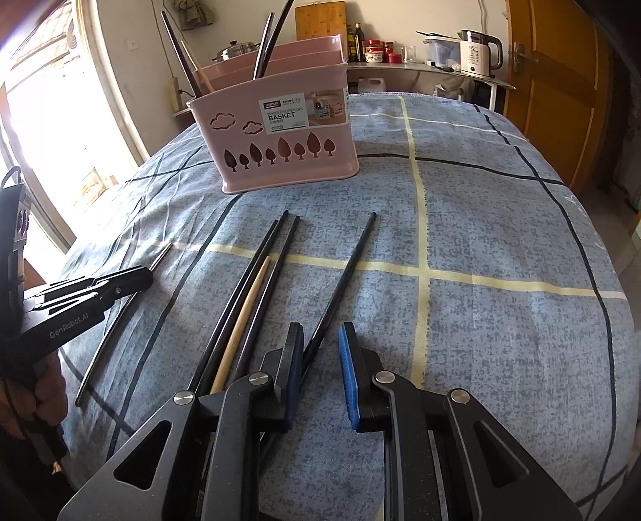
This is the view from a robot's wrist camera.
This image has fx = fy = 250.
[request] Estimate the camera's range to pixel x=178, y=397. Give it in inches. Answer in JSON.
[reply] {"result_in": 2.5}
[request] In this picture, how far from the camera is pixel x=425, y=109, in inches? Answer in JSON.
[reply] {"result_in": 13.4}
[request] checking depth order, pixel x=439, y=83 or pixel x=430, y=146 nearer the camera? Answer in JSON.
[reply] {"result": "pixel x=430, y=146"}
